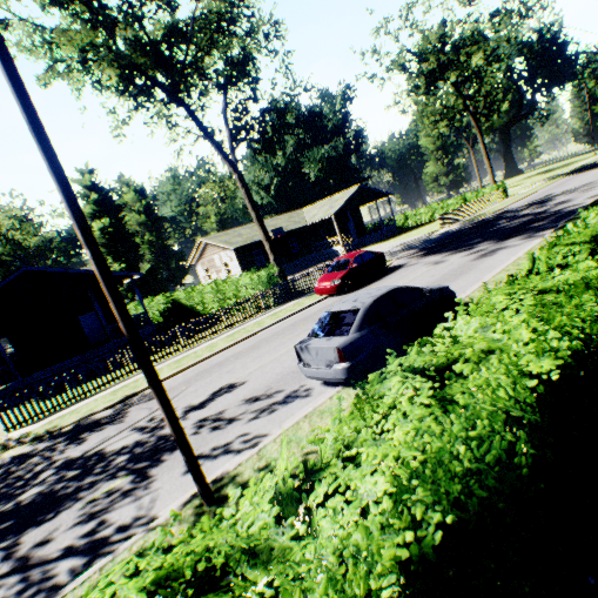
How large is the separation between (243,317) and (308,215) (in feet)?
92.9

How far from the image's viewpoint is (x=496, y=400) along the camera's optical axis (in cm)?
254

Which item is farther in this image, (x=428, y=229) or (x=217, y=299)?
(x=428, y=229)

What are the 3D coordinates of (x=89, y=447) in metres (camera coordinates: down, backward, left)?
(4.02, -10.27, 5.62)

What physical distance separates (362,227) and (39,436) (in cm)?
4399

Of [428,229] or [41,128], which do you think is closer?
[41,128]

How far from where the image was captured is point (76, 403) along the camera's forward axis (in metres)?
15.4

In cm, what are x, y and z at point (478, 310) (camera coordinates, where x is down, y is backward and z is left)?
(14, -419, -206)

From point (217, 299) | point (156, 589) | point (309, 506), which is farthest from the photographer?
point (217, 299)

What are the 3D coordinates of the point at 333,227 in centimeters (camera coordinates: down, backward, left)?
(-886, -4747, -437)

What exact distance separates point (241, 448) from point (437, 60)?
46887 millimetres

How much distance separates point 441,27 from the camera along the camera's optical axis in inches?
1403

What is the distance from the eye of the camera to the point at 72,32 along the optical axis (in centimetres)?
1982

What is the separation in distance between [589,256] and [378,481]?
15.1 feet

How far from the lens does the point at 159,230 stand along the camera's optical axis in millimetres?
72606

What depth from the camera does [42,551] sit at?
6.25 metres

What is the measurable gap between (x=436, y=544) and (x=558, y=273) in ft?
14.2

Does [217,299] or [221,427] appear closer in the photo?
[221,427]

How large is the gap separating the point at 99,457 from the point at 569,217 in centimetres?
2229

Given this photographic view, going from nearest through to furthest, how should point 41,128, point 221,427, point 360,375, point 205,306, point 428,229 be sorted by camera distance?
point 41,128 → point 360,375 → point 221,427 → point 205,306 → point 428,229

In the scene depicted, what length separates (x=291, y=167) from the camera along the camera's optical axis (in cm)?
6126

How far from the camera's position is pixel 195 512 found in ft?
18.4

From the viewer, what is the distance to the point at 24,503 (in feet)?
27.1
